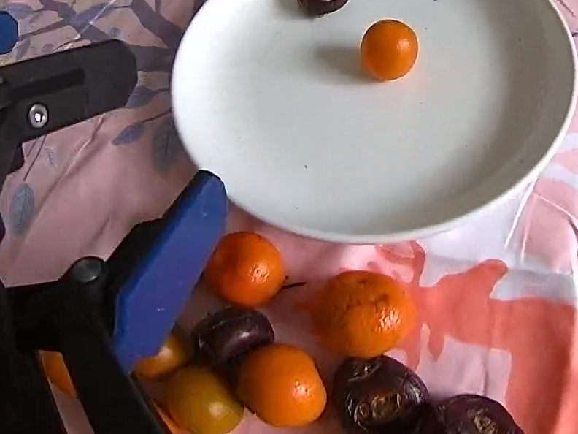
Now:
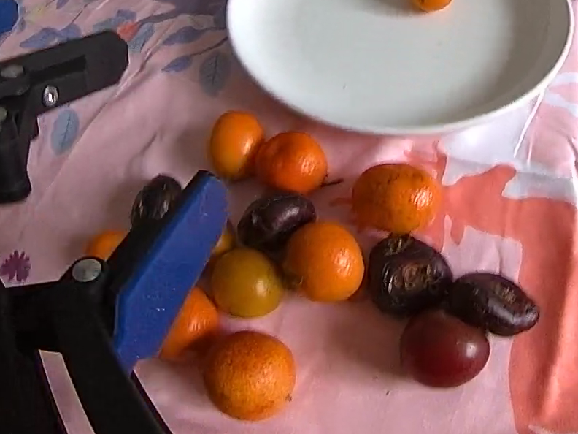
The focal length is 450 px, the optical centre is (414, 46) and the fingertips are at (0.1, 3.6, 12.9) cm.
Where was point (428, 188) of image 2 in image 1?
[396, 312]
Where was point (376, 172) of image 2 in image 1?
[339, 286]
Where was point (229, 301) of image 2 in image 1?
[185, 420]
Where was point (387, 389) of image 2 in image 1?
out of view
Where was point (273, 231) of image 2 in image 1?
[222, 359]
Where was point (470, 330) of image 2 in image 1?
out of view
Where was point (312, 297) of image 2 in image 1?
[271, 423]
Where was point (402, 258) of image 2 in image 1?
[369, 385]
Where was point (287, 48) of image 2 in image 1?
[237, 123]
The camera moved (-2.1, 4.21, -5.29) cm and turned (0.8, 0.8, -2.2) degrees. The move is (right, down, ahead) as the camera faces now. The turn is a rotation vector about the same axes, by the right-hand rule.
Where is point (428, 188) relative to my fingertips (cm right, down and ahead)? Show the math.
In image 1: (396, 312)
Lens distortion: too large to triangulate
Depth by eye ≈ 21.6 cm
Right of the camera ≈ 0.7 cm
Down from the camera ≈ 7.1 cm
From the fingertips = (right, down, depth) − fingertips = (0.7, 7.1, 21.6) − (0.1, 3.6, 12.9) = (0.6, 3.5, 8.7) cm
Between the fingers? no
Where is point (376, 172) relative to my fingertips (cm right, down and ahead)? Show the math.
In image 1: (339, 286)
Lens distortion: too large to triangulate
Depth by eye ≈ 21.8 cm
Right of the camera ≈ -1.9 cm
Down from the camera ≈ 6.3 cm
From the fingertips = (right, down, depth) − fingertips = (-1.9, 6.3, 21.8) − (0.1, 3.6, 12.9) = (-2.0, 2.7, 8.9) cm
Between the fingers? no
